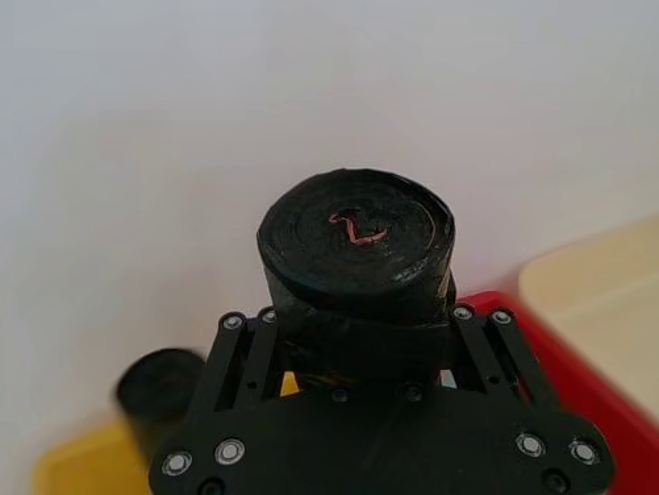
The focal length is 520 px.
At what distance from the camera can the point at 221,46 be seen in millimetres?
272

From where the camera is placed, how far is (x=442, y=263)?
12.1 centimetres

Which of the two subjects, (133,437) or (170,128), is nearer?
(133,437)

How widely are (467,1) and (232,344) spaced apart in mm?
273

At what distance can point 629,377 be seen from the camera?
442 mm

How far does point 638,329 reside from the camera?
1.595 ft

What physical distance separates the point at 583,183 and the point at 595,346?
0.152 metres

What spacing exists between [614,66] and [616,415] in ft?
0.858

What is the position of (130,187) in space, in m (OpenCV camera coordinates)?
(-0.110, -0.034, 0.292)

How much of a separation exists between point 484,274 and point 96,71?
13.20 inches

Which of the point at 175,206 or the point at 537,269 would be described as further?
the point at 537,269

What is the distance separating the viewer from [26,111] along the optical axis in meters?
0.254

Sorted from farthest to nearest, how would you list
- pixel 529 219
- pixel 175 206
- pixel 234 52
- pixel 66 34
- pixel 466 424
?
pixel 529 219
pixel 175 206
pixel 234 52
pixel 66 34
pixel 466 424

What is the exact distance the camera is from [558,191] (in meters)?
0.435

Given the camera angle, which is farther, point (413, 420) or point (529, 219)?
point (529, 219)

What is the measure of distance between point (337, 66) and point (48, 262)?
0.199m

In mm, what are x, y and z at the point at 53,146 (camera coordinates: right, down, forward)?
(-140, -51, 266)

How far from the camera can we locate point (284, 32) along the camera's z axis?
281 mm

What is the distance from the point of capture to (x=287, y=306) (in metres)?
0.128

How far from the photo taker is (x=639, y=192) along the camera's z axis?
0.484 metres

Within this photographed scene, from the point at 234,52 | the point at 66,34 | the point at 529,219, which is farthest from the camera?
the point at 529,219

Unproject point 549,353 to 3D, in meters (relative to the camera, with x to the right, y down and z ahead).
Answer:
(0.168, 0.081, 0.391)
